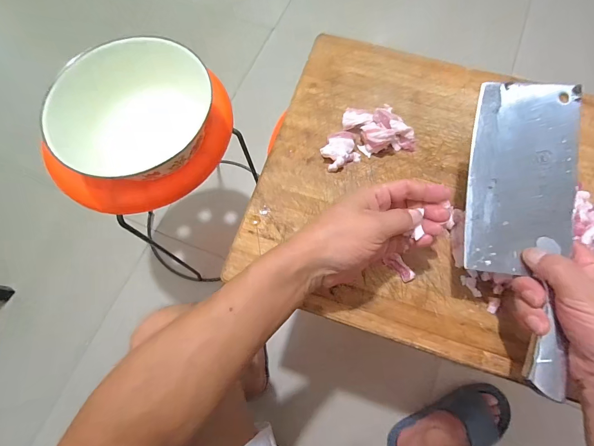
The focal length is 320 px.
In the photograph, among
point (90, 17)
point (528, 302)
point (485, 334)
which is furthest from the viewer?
point (90, 17)

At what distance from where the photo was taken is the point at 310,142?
418 millimetres

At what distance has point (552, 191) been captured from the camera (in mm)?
292

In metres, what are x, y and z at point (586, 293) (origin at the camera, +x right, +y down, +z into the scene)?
(0.229, 0.055, 0.252)

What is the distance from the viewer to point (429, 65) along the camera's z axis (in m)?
0.45

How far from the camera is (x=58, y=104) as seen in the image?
1.235ft

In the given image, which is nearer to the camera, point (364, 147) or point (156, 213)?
point (364, 147)

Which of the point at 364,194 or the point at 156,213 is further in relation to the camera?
the point at 156,213

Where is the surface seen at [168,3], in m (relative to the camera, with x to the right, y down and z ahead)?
(-0.426, -0.726, 1.051)

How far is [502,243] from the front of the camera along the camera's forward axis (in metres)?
0.29

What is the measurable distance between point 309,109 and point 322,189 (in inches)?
4.69

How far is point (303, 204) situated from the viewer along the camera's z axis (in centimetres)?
39.0

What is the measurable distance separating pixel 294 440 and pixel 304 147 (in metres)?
0.66

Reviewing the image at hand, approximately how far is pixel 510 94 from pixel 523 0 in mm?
1561

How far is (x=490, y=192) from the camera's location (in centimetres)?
30.0

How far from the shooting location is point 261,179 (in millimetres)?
401

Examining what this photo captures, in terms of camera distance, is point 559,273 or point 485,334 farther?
point 485,334

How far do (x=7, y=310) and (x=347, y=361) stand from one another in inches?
35.30

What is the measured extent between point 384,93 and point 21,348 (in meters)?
1.12

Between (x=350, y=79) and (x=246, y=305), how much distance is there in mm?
349

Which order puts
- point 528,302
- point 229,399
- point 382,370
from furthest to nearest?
point 382,370
point 229,399
point 528,302

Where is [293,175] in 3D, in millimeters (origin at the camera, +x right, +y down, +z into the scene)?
(-5, -60, 401)

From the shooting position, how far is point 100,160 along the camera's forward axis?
36.5 cm
